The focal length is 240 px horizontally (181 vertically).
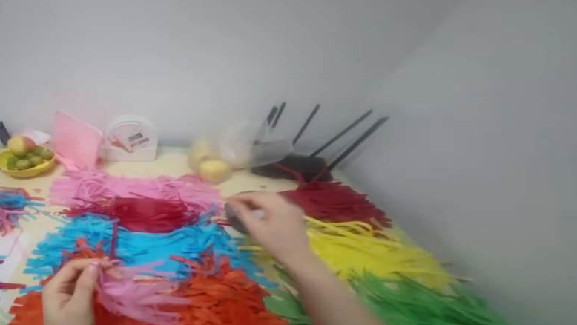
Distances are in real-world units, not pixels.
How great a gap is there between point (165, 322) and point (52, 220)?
39.9cm

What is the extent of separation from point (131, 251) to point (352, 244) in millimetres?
460

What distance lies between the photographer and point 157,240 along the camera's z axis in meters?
0.442

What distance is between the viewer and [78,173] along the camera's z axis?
1.766ft

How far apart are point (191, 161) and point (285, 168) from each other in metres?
0.265

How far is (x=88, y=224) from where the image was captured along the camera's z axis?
0.373 m

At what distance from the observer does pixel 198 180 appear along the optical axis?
714 millimetres

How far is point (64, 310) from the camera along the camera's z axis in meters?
0.126

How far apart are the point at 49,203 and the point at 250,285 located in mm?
514

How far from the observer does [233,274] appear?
43.4 centimetres

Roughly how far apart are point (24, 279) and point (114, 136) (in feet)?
1.843

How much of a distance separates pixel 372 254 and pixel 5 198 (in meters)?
0.847

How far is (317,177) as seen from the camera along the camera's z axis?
902 millimetres

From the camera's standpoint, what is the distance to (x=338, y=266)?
0.571 meters

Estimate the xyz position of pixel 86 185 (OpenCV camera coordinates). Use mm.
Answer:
(-451, 48, 482)

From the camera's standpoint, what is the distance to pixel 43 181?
474 millimetres

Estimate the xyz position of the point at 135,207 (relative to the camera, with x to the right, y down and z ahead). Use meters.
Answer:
(-0.308, 0.125, 0.499)

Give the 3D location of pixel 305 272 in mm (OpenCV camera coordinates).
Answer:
(29, 166, 318)
